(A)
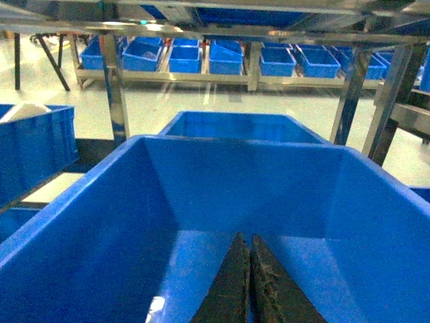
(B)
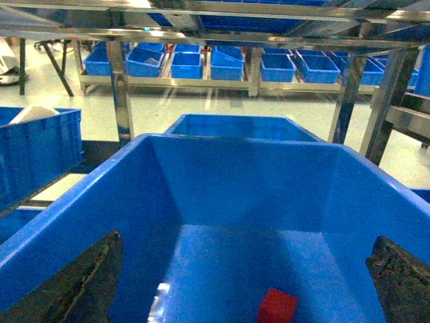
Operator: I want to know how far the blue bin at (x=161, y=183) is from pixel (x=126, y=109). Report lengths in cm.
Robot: Pixel (x=126, y=109) lies at a distance from the blue bin at (x=161, y=183) of about 43.9 cm.
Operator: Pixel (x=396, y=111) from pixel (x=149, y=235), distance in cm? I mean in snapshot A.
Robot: The distance from pixel (x=396, y=111) to pixel (x=149, y=235) is 69.4 cm.
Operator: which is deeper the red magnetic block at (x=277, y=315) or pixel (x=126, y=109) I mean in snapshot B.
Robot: Seen from the camera, of the red magnetic block at (x=277, y=315) and pixel (x=126, y=109) the further one is pixel (x=126, y=109).
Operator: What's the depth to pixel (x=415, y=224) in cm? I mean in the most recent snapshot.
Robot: The camera sees pixel (x=415, y=224) at a depth of 29.4 cm.
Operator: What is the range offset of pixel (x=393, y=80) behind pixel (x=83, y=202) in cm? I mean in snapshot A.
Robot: Measured from the camera, pixel (x=393, y=80) sits behind pixel (x=83, y=202) by 48.7 cm.
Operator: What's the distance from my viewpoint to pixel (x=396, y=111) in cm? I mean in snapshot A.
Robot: As far as I can tell, pixel (x=396, y=111) is 78.0 cm from the camera.
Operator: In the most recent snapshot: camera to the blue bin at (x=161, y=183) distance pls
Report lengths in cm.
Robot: The camera depth at the blue bin at (x=161, y=183) is 53.6 cm.
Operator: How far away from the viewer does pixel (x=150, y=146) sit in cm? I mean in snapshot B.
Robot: Pixel (x=150, y=146) sits 51.2 cm from the camera.
